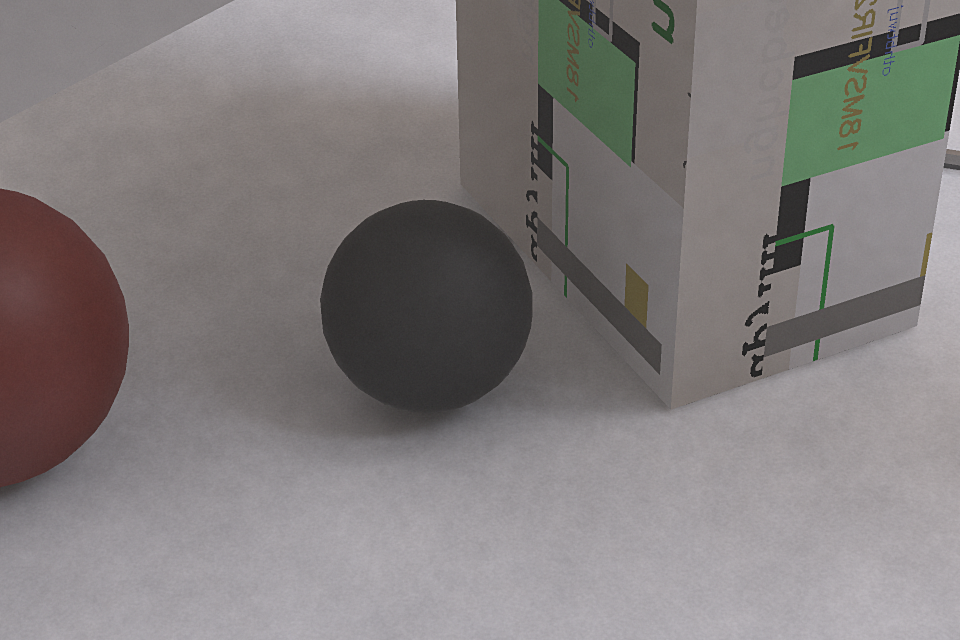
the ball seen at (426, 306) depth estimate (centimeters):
32.7
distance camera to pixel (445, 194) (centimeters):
42.3
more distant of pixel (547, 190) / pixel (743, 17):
pixel (547, 190)
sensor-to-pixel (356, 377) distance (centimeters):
34.0
